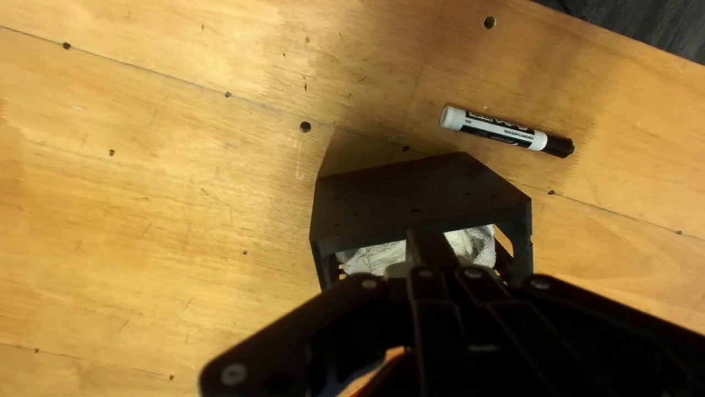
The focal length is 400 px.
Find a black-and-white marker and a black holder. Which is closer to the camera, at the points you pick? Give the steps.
Black-and-white marker: at (506, 132), depth ≈ 34.1 cm
Black holder: at (413, 192), depth ≈ 28.4 cm
Depths: 28.4 < 34.1
Answer: black holder
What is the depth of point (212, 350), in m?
0.421
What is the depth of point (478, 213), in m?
0.237
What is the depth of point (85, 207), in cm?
36.4
